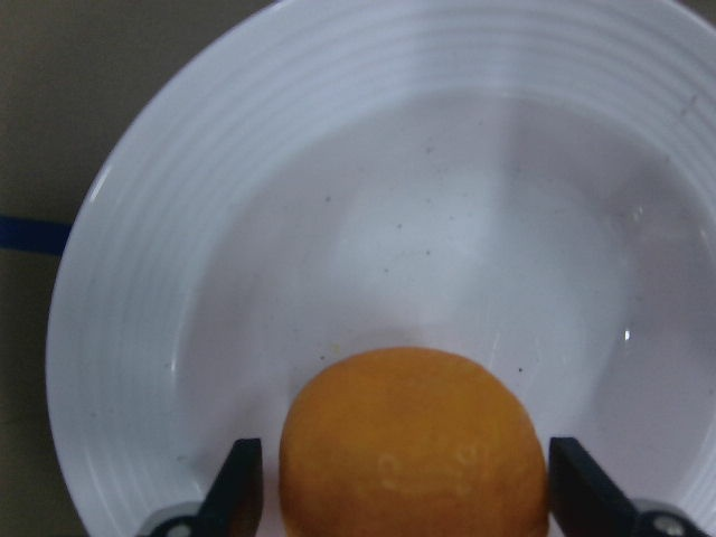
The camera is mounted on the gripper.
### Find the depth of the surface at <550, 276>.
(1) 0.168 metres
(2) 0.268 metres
(1) 0.168 metres

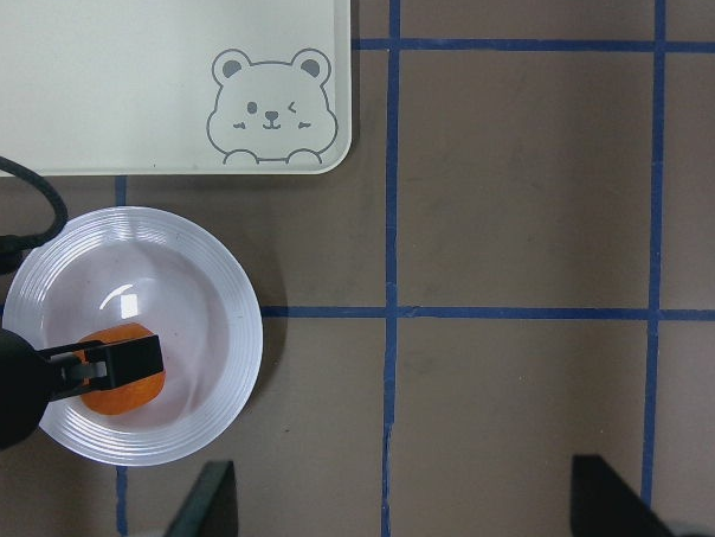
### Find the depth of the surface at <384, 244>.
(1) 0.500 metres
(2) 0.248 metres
(1) 0.500 metres

